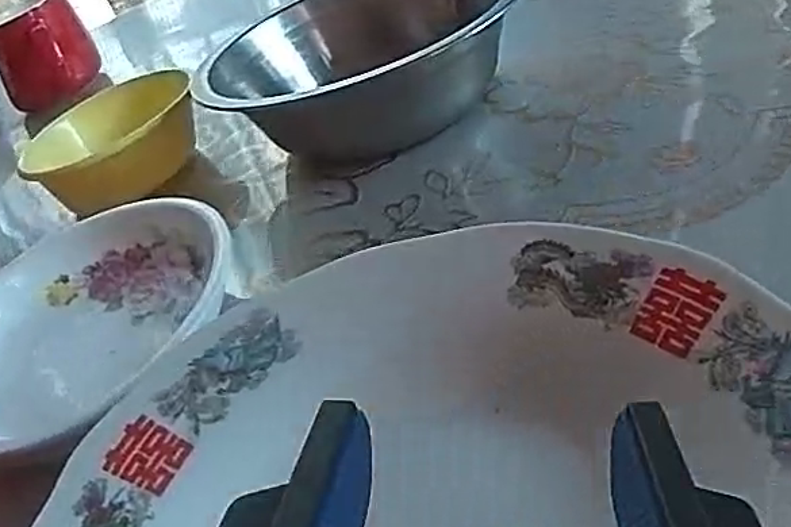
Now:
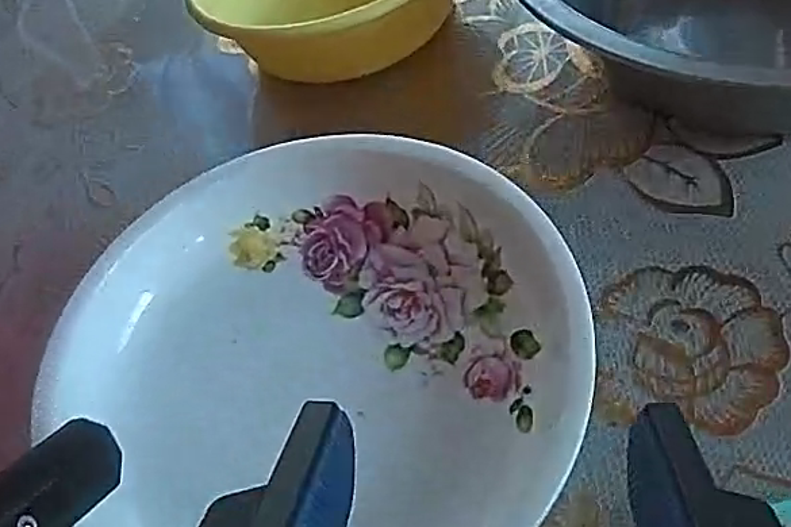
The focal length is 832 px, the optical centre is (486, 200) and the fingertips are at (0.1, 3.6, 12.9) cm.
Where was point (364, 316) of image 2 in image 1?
[122, 308]
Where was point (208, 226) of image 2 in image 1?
[29, 285]
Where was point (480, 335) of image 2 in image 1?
[186, 296]
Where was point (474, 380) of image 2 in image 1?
[179, 316]
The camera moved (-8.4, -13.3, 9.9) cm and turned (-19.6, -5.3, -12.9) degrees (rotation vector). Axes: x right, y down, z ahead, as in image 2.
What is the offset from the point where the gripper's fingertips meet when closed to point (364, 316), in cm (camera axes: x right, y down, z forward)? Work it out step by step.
In image 1: (122, 308)
Lens distortion: noticeable, but triangulation still works here
Corrected for the turn = (122, 308) rotated by (19.6, 5.3, 12.9) degrees = (218, -53)
Shift in y = -53 - 316 = -369 px
Pixels from centre = -53 - 200 = -253 px
Depth = (focal length * move down - pixels from centre * move ahead) / shift = (832 * (-13.3) - (-253) * 9.9) / (-369) = (-11065.6 - (-2504.7)) / (-369) = -8560.9 / (-369) = 23.2 cm
Right of the camera = (x - centre x) * depth / focal length = (364 - 486) * 23.2 / 832 = -3.4 cm
Down from the camera = (y - centre y) * depth / focal length = (316 - 200) * 23.2 / 832 = 3.2 cm
From the fingertips = (right, down, depth) - fingertips = (-3.4, 3.2, 23.2) - (0.1, 3.6, 12.9) = (-3.5, -0.4, 10.3) cm
Would closing now pinch that exact spot? no
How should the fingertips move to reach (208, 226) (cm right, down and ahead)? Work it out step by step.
In image 1: (29, 285)
Lens distortion: noticeable, but triangulation still works here
Corrected for the turn = (29, 285) rotated by (19.6, 5.3, 12.9) degrees = (132, -96)
Shift in y = -96 - 226 = -322 px
Pixels from centre = -96 - 200 = -296 px
Depth = (focal length * move down - pixels from centre * move ahead) / shift = (832 * (-13.3) - (-296) * 9.9) / (-322) = (-11065.6 - (-2930.4)) / (-322) = -8135.2 / (-322) = 25.3 cm
Right of the camera: about -8.8 cm
Down from the camera: about 0.8 cm
From the fingertips = (right, down, depth) - fingertips = (-8.8, 0.8, 25.3) - (0.1, 3.6, 12.9) = (-8.9, -2.8, 12.4) cm
Would closing now pinch that exact spot? no
